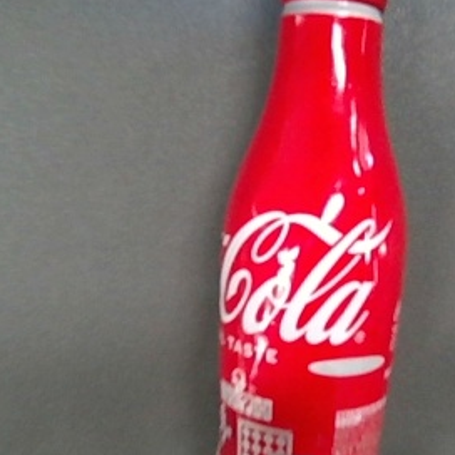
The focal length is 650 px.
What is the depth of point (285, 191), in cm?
16.0
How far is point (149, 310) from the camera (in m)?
0.205
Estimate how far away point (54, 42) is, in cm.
18.7
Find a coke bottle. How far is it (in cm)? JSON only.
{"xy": [308, 308], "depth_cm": 16.0}
